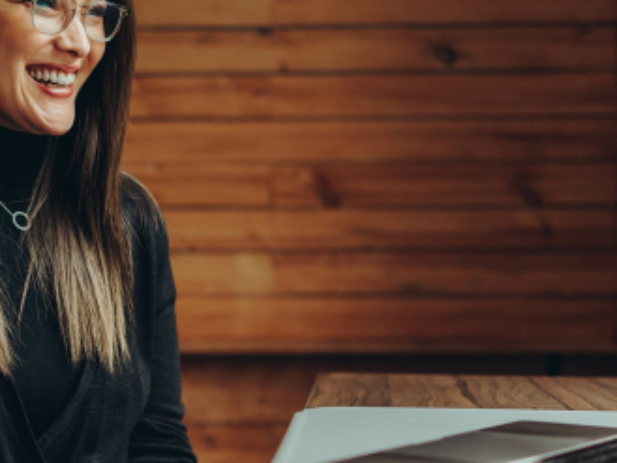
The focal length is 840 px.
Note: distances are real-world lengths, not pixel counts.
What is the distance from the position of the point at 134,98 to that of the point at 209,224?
0.41 meters

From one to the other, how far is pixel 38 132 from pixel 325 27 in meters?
1.33

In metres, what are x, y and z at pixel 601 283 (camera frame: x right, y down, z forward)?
(0.78, 0.14, 2.34)

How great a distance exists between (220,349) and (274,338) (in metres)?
0.16

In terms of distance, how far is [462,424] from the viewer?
93 centimetres

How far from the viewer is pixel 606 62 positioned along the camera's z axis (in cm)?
233

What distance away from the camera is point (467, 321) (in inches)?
92.5

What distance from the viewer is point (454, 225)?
7.66ft

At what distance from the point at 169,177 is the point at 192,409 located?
25.4 inches

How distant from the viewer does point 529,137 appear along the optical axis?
2.33 metres

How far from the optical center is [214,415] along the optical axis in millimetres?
2310

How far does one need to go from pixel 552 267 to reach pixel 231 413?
37.8 inches

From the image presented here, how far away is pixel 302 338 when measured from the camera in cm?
233

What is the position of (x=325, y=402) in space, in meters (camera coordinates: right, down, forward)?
(0.02, 0.23, 1.14)

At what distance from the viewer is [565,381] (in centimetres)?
144

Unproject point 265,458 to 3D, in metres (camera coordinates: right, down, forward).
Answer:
(-0.12, 0.63, 2.34)

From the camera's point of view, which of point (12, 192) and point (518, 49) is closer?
point (12, 192)

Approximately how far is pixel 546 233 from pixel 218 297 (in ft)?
2.98

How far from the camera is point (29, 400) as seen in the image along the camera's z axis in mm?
1002

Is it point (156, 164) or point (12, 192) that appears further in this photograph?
point (156, 164)

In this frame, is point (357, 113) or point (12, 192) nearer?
point (12, 192)
